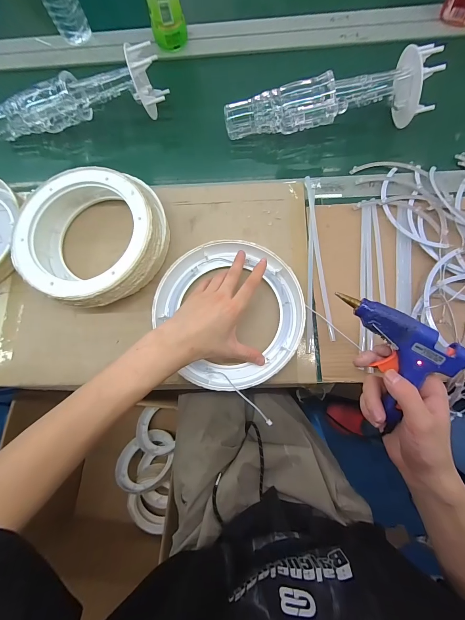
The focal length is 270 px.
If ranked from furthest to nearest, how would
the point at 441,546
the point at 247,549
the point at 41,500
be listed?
the point at 247,549
the point at 441,546
the point at 41,500

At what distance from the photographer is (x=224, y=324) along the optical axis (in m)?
0.341

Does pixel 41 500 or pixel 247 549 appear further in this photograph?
pixel 247 549

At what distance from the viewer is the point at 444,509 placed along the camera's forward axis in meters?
0.272

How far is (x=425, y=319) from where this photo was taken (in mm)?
370

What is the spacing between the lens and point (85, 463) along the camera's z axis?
3.674 ft

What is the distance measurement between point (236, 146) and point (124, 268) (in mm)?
326

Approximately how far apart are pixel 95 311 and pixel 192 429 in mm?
251

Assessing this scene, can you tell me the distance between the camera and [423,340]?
257mm

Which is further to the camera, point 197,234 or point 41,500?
point 197,234

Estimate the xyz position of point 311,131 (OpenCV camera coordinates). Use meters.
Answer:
(0.148, -0.334, 0.509)

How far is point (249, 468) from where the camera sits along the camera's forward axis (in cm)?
44.2

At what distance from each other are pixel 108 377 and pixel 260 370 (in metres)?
0.201

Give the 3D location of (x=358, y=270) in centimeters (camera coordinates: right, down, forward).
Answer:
(19.5, -6.1, 42.0)

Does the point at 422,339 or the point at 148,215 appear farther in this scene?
the point at 148,215

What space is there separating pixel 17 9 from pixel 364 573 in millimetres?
1592

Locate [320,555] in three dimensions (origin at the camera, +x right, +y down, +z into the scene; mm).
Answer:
(112, 310, 345)

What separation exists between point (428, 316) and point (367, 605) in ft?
1.103

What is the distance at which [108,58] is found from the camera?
63.4cm

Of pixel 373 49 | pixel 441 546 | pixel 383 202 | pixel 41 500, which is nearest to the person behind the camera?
pixel 41 500

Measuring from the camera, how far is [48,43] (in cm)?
59.5

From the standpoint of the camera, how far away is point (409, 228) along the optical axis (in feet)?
1.383

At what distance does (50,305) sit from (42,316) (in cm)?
2.3
